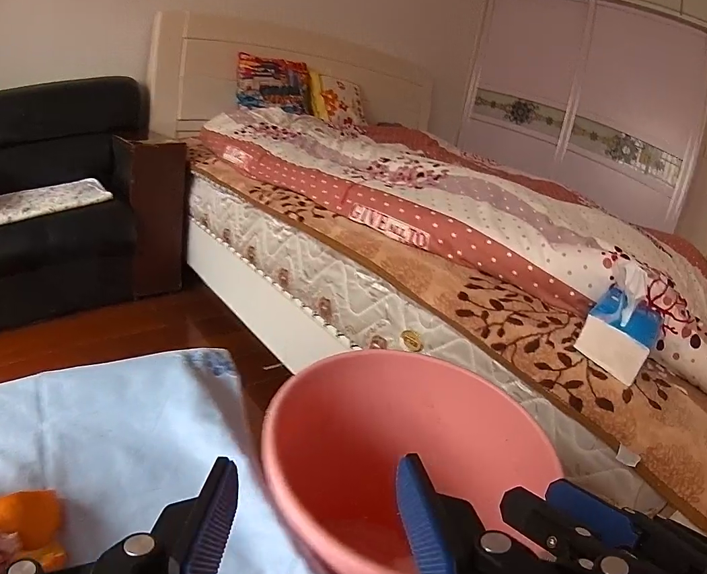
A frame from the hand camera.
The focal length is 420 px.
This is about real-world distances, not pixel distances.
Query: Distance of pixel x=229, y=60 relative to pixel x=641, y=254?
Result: 178.6 cm
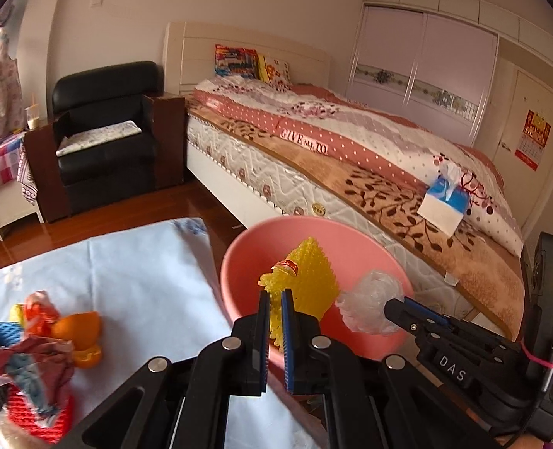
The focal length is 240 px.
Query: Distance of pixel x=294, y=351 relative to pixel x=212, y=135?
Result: 107.7 cm
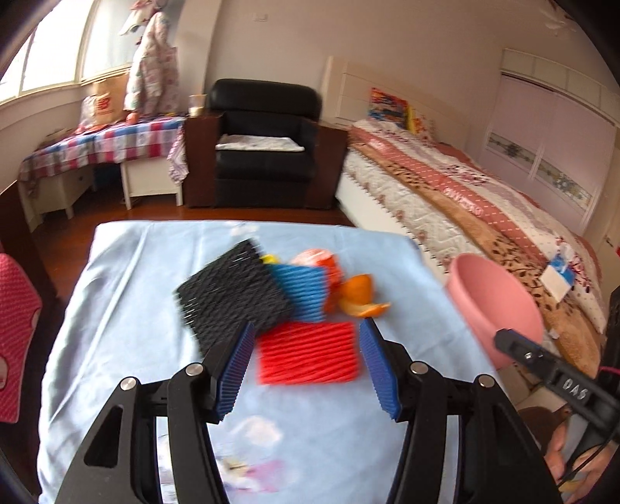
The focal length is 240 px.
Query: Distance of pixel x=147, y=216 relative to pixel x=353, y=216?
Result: 121.7 cm
